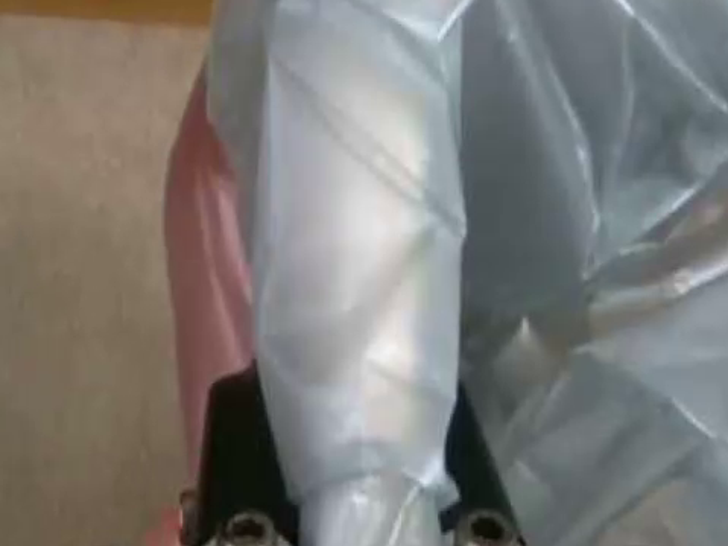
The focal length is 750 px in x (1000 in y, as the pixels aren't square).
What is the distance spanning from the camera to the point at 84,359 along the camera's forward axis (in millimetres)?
339

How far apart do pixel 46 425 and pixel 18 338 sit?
35 millimetres

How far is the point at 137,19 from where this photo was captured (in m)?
0.407

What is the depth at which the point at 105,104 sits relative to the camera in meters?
0.388

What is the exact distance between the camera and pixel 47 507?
310 mm

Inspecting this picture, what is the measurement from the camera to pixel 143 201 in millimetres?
379

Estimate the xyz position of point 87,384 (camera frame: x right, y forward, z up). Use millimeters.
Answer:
(-131, 336, -39)

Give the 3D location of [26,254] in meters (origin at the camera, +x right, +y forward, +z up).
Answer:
(-0.165, 0.345, 0.007)

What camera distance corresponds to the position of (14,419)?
0.317m

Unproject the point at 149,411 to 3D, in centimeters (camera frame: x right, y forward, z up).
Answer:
(-10.3, 34.3, -5.0)

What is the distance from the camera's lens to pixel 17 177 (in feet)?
1.167

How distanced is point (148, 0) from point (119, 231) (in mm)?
101

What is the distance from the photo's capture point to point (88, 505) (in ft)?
1.040

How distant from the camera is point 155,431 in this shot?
34.1 cm
